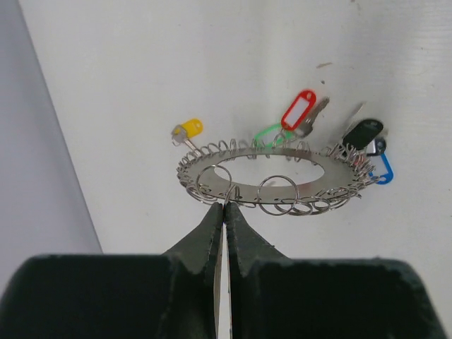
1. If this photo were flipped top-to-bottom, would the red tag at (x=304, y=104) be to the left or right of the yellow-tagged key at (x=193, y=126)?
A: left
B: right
B
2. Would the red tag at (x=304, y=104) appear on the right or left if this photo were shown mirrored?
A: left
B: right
A
